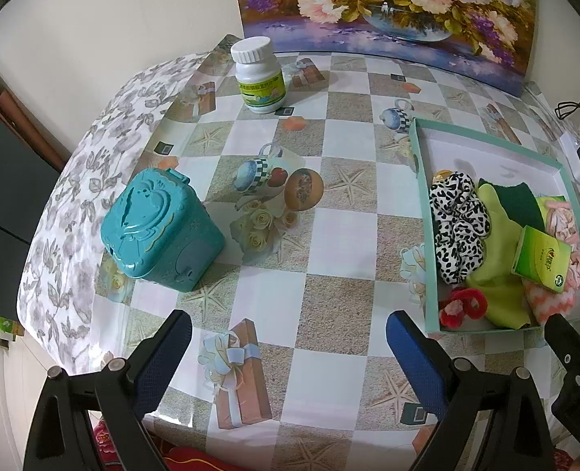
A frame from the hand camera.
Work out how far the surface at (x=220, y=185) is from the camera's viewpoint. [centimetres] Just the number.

27.0

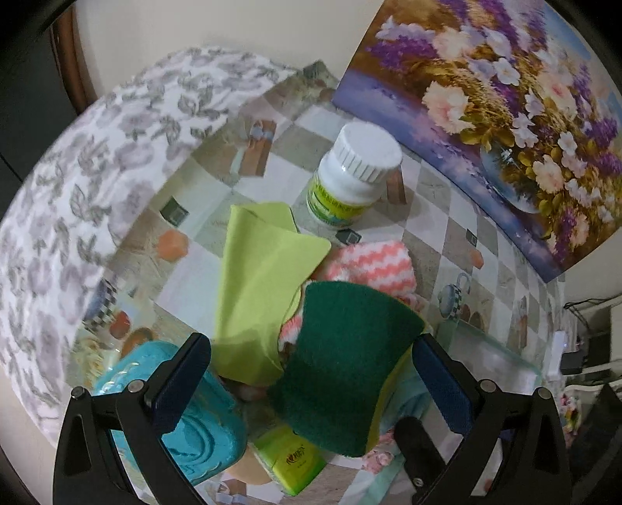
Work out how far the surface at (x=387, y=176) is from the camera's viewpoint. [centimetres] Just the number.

15.8

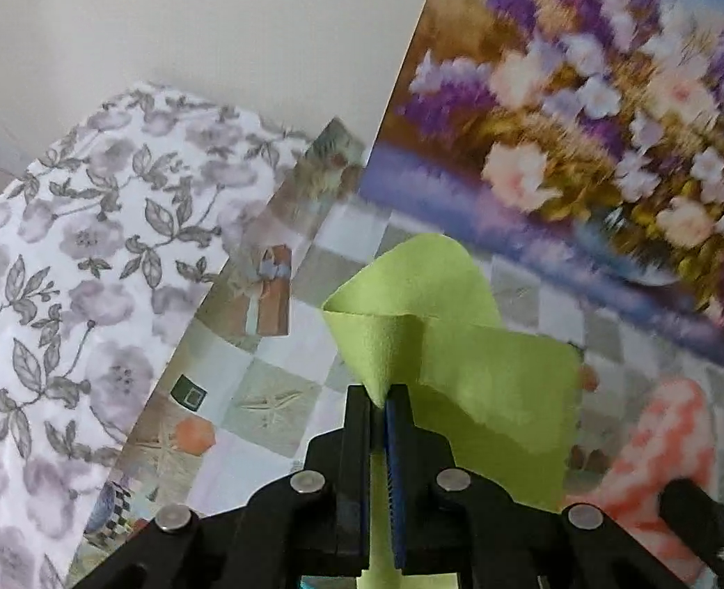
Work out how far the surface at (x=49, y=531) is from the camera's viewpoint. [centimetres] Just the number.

21.7

